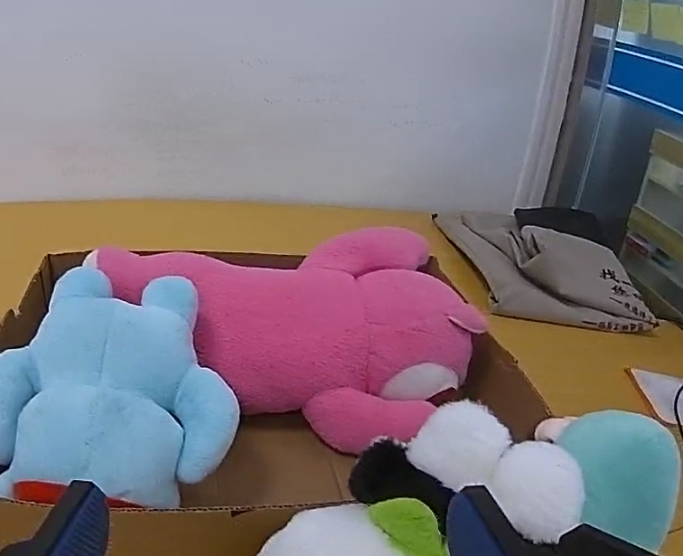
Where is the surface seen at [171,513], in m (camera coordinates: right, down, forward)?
(-0.093, 0.130, 0.280)

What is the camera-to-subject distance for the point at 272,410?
17.95 inches

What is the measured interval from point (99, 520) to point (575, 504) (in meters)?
0.229

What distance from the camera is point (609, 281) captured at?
81.0cm

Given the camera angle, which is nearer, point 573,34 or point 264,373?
point 264,373

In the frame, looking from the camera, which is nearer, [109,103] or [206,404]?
[206,404]

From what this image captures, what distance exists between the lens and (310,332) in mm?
459

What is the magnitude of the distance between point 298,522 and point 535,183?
3.158 feet

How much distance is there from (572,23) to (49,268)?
3.209ft

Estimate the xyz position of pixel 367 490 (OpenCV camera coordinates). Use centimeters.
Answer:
(1.5, 10.8, 27.4)

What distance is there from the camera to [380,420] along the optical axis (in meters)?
0.437

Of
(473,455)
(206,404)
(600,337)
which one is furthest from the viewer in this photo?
(600,337)

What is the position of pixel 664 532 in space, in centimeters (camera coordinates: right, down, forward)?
(20.6, 14.9, 28.0)

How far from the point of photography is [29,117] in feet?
2.604

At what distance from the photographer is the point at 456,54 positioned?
36.43 inches

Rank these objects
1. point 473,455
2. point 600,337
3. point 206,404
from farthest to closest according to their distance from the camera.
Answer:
point 600,337 → point 206,404 → point 473,455

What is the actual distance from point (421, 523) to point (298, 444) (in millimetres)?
217

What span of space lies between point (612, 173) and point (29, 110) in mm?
1050

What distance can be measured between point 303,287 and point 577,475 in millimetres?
292

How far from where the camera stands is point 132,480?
0.300 metres

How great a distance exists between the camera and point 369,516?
264mm

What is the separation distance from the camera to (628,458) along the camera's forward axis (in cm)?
29.0

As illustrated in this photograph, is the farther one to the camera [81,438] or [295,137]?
[295,137]
